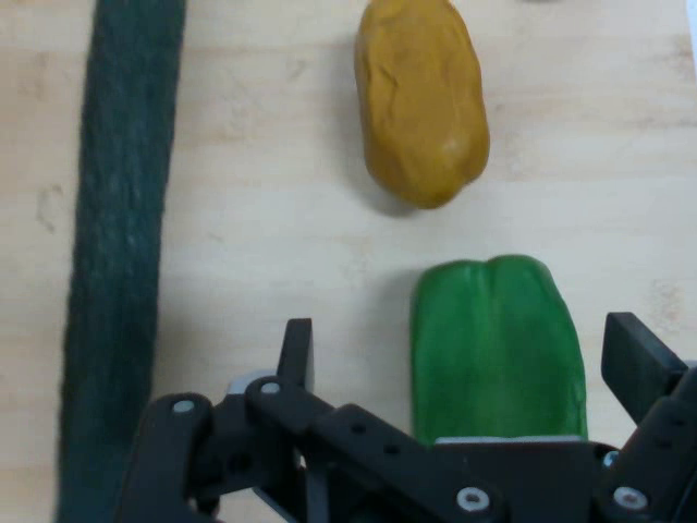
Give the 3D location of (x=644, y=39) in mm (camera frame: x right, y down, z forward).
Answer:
(143, -107, 321)

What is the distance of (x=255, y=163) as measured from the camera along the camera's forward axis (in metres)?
0.31

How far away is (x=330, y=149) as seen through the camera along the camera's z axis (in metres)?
0.31

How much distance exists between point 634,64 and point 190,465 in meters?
0.29

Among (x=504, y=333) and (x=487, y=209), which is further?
(x=487, y=209)

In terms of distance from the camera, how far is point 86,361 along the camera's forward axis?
10.25 inches

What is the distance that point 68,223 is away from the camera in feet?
0.99

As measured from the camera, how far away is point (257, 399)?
13.3cm

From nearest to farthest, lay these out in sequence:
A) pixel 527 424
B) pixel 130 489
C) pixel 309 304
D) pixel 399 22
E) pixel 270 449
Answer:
pixel 130 489 < pixel 270 449 < pixel 527 424 < pixel 399 22 < pixel 309 304

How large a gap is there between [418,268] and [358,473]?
7.77 inches

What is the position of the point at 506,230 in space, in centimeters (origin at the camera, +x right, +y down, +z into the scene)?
(7.2, -1.4, 30.2)

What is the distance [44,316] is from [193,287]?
0.07 meters

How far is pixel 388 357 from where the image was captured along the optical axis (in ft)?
0.95

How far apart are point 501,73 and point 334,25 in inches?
3.30

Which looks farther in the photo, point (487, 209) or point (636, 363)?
point (487, 209)

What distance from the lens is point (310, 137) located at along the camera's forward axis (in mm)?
311

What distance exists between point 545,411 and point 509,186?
112mm

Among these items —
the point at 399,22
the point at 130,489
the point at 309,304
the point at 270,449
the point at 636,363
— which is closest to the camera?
the point at 130,489

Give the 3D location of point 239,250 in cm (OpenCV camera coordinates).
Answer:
(-5.0, -0.5, 30.0)

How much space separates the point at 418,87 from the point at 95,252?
0.471ft

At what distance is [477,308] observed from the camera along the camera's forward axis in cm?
24.8

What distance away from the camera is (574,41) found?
321 mm

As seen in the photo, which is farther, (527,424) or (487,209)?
(487,209)
